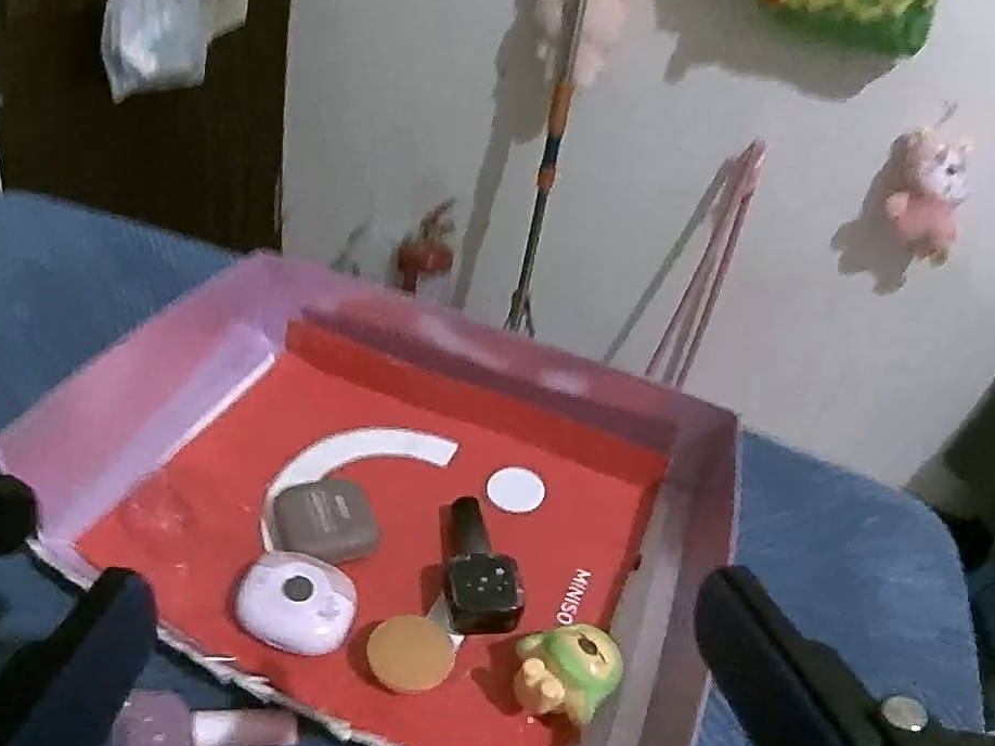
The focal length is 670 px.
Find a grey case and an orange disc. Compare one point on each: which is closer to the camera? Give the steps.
Grey case: pixel (325, 521), depth ≈ 31.9 cm
Orange disc: pixel (412, 656), depth ≈ 26.7 cm
Comparison: 26.7 < 31.9
Closer: orange disc
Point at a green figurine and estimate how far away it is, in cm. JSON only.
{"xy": [564, 672], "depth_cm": 24.8}
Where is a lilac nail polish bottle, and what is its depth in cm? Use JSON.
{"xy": [195, 732], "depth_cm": 22.7}
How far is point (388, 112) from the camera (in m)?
1.42
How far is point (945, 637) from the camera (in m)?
0.30
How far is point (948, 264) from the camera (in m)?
1.04
